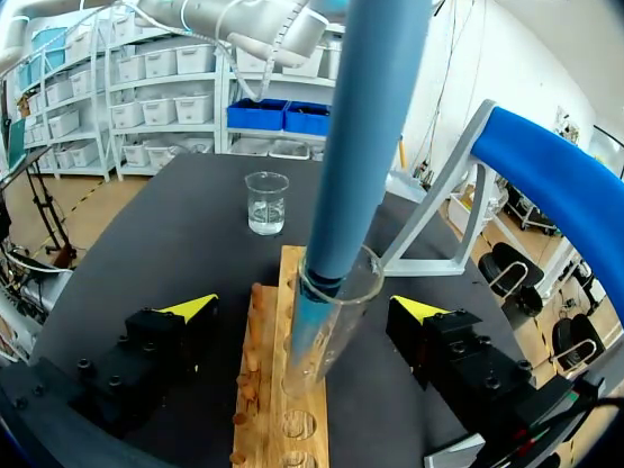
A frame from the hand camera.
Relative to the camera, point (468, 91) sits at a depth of 71.9 inches.
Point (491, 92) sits 70.5 inches from the camera.
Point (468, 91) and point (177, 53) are 111.7 inches apart.
